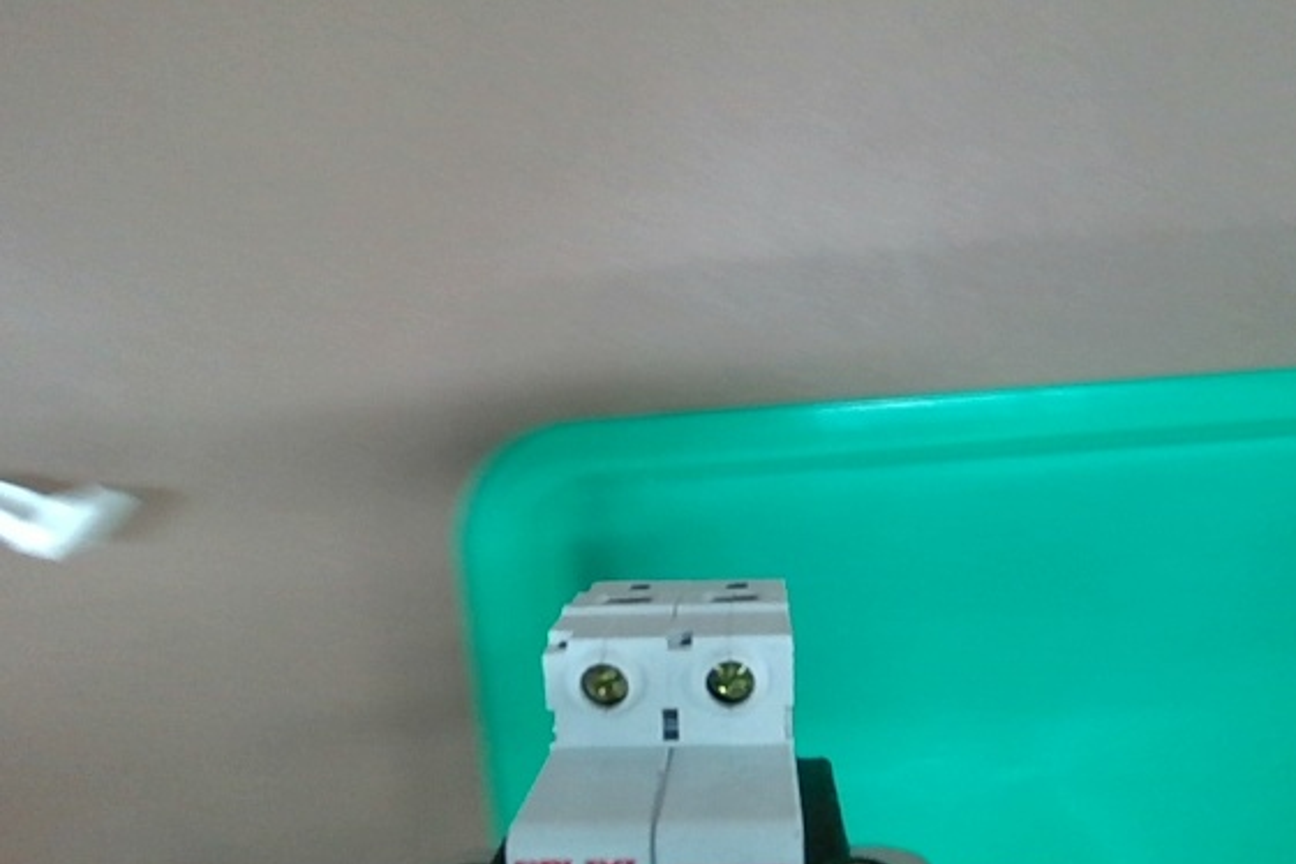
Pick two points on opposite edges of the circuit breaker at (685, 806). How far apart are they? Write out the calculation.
Physical span ≈ 3.6 cm
Edges: (519, 809), (799, 805)
Apparent span = √((799 − 519)² + (809 − 805)²) = 280 px
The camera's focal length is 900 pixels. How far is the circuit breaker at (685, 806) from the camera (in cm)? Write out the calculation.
Distance from the camera = focal length × physical span ÷ apparent span = 900 × 3.6 ÷ 280 = 11.6 cm
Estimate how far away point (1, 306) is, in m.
0.262
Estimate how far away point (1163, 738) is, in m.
0.296
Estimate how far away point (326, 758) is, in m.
0.291
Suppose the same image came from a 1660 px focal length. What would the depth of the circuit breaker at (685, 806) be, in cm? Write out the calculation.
Distance from the camera = focal length × physical span ÷ apparent span = 1660 × 3.6 ÷ 280 = 21.3 cm
